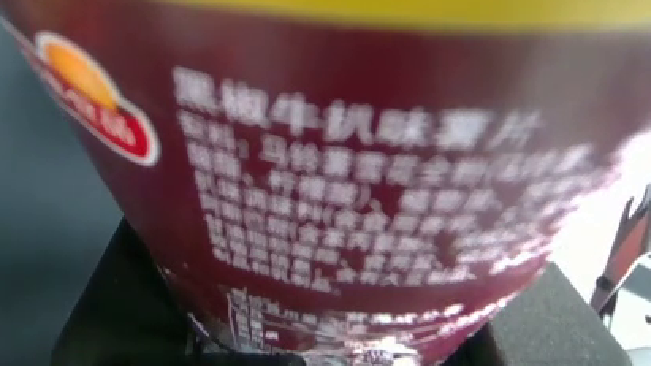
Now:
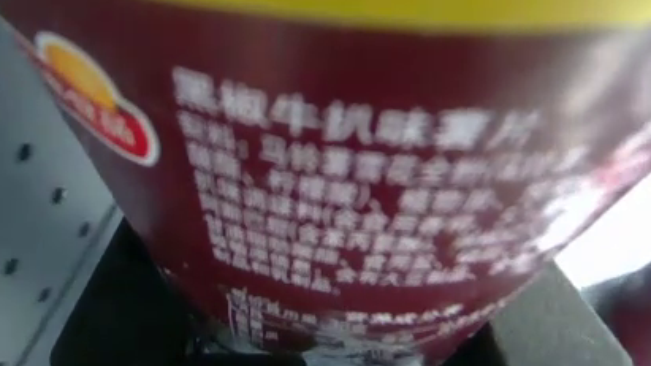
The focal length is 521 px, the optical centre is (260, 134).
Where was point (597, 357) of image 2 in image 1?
on the gripper
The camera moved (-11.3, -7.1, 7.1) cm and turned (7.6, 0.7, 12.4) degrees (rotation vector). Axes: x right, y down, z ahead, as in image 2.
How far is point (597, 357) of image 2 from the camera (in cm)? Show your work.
Match in image 1: it moves with the camera, so can't triangulate
Depth by eye ≈ 6.6 cm
